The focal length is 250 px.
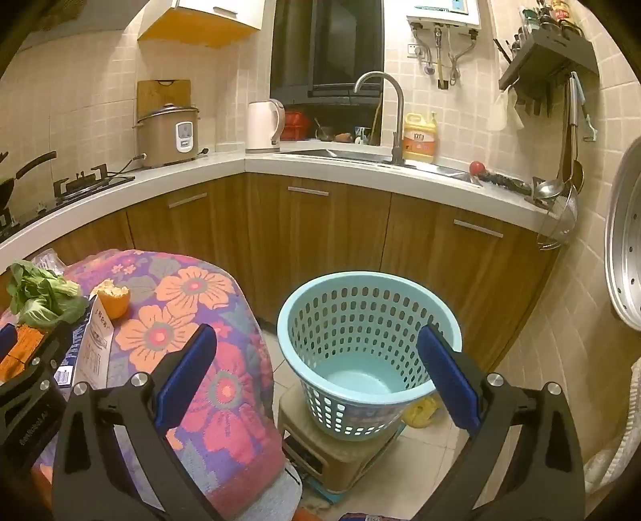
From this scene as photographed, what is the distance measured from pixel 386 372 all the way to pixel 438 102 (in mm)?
1096

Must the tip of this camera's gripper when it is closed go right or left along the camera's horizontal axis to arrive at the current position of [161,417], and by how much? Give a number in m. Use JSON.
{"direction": "left", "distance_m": 0.050}

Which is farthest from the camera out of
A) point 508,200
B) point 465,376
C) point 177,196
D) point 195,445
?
point 177,196

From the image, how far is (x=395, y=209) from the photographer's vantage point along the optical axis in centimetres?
62.3

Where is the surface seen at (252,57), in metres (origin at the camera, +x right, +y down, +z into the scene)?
(-0.375, -1.134, 0.998)

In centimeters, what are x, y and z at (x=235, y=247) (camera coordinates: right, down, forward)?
(-32.0, -4.8, 89.7)

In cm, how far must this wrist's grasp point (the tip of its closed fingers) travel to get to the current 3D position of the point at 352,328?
38.0

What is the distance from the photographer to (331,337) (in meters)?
0.483

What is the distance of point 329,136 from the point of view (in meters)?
1.218

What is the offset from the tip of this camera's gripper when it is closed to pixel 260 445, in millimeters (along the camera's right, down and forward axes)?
(-48, 109, 21)

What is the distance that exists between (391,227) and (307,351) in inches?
15.80

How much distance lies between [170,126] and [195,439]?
0.969 metres

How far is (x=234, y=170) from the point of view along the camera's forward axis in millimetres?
766

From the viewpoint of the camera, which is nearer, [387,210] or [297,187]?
[387,210]

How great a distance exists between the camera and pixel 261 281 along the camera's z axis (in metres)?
1.014

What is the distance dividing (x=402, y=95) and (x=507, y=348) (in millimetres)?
1009

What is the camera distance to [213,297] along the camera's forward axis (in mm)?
281

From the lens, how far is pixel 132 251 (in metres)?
0.371

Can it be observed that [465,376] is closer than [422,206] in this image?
Yes

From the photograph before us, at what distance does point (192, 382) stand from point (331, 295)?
37.2 centimetres

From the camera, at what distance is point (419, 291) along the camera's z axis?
0.403 m

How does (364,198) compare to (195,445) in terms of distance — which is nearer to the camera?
(195,445)

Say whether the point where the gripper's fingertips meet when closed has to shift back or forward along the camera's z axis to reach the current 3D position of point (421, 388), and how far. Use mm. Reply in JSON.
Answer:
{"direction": "forward", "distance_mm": 104}

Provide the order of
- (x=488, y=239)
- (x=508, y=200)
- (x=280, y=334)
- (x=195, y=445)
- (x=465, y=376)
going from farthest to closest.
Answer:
(x=488, y=239) > (x=508, y=200) > (x=280, y=334) > (x=195, y=445) > (x=465, y=376)

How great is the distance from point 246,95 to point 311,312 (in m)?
1.261

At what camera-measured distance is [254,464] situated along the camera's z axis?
0.131 m

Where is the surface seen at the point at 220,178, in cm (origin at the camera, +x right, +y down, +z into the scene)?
(-32.5, -26.7, 72.8)
